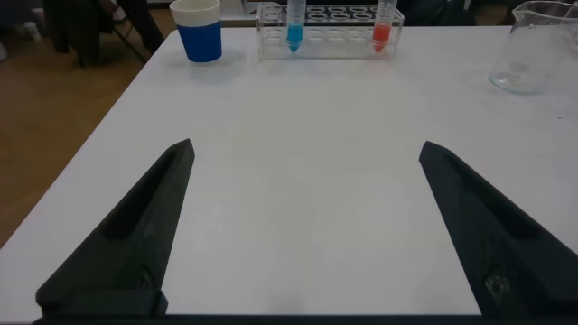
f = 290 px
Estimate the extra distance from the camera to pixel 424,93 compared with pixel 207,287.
About 8.0 inches further away.
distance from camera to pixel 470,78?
18.1 inches or so.
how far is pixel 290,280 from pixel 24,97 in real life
I get 90.9 inches.
